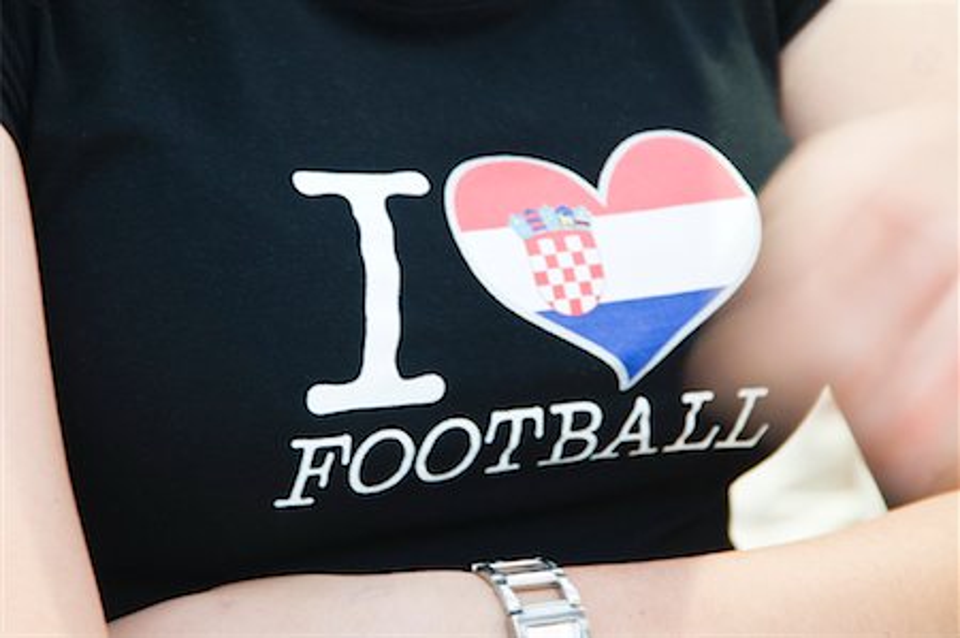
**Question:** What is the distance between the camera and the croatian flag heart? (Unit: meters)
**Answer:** 0.735

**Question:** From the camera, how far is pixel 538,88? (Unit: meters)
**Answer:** 0.758

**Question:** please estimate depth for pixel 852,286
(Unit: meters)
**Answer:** 0.806

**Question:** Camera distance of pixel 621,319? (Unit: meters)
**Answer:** 0.732

